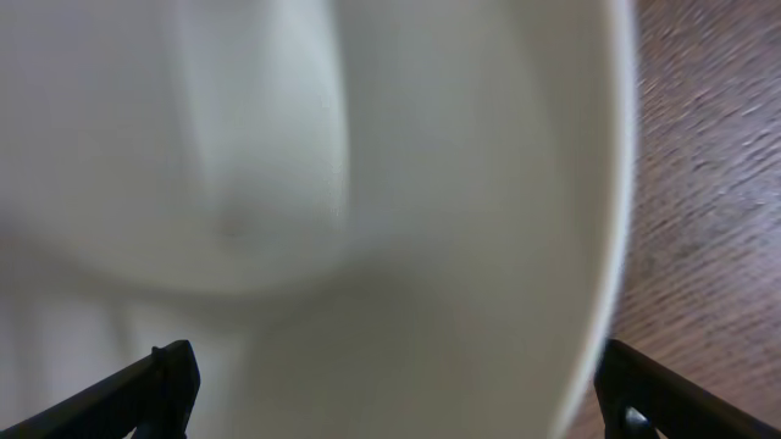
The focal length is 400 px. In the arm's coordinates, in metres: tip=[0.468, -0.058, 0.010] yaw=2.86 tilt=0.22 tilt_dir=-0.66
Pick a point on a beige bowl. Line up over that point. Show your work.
Beige bowl: at (403, 245)
Going straight down, the gripper lands at: (398, 324)
Offset right in the picture ~ 0.000 m
Offset up in the picture ~ 0.024 m
Picture right, in the arm's axes = (cos(yaw), sin(yaw)) = (cos(2.86), sin(2.86)) = (-0.961, 0.278)
Picture up, in the arm's axes = (-sin(yaw), cos(yaw)) = (-0.278, -0.961)
Move = offset right * picture right + offset up * picture up = 0.000 * (-0.961, 0.278) + 0.024 * (-0.278, -0.961) = (-0.007, -0.023) m
Goal = tip + move = (0.468, -0.058) + (-0.007, -0.023) = (0.461, -0.081) m
Length of the move = sqrt((-0.007)**2 + (-0.023)**2) = 0.024 m
Lined up before the move (within 0.02 m)? 0.024 >= 0.02, so no
